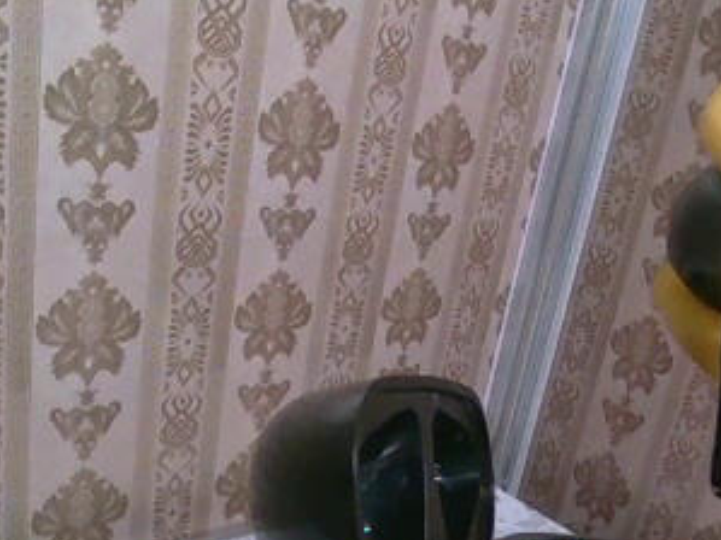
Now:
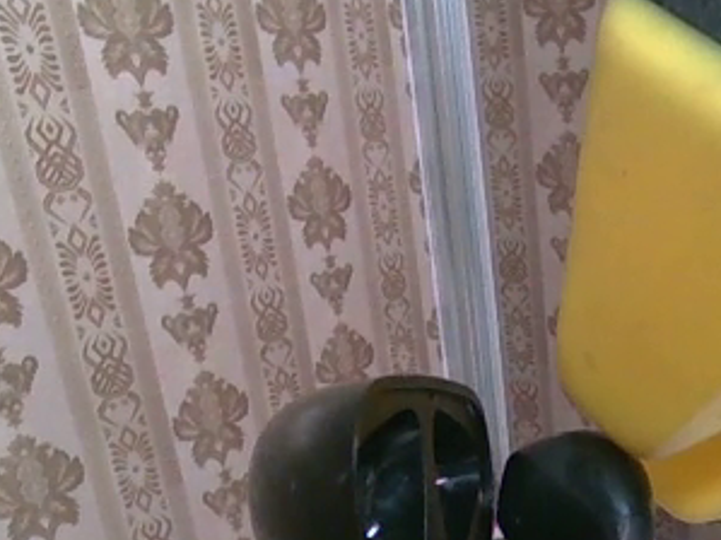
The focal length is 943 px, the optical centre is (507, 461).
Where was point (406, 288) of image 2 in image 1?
[491, 256]
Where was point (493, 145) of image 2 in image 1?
[620, 151]
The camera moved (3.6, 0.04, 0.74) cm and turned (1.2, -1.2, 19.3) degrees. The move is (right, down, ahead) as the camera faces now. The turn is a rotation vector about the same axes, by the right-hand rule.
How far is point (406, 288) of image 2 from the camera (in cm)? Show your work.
Match in image 1: (491, 256)
Lens distortion: small
Corrected for the turn = (491, 256) rotated by (-1.2, 1.2, -19.3) degrees = (447, 290)
Shift in x = 447 − 406 = 41 px
Pixels from centre = 447 − 507 = -60 px
Depth = (focal length × move right − pixels from centre × move ahead) ÷ shift = (943 × 3.6 − (-60) × 0.74) ÷ 41 = (3394.8 − (-44.4)) ÷ 41 = 3439.2 ÷ 41 = 83.9 cm
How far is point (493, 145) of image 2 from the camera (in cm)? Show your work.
Match in image 1: (620, 151)
Lens distortion: small
Corrected for the turn = (620, 151) rotated by (-1.2, 1.2, -19.3) degrees = (534, 149)
Shift in x = 534 − 493 = 41 px
Pixels from centre = 534 − 507 = 27 px
Depth = (focal length × move right − pixels from centre × move ahead) ÷ shift = (943 × 3.6 − 27 × 0.74) ÷ 41 = (3394.8 − 19.98) ÷ 41 = 3374.82 ÷ 41 = 82.3 cm
